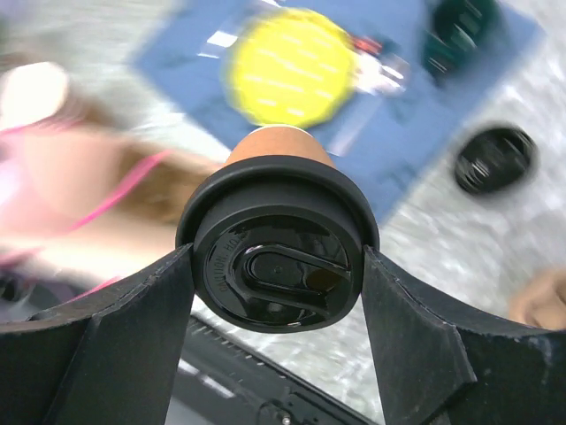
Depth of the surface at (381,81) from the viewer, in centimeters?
approx. 53 cm

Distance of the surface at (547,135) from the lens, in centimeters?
approx. 49 cm

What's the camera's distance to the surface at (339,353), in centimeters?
approx. 50 cm

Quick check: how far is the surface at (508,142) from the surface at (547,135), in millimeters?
approx. 95 mm

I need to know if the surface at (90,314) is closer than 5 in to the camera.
yep

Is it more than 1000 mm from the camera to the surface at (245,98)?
nope

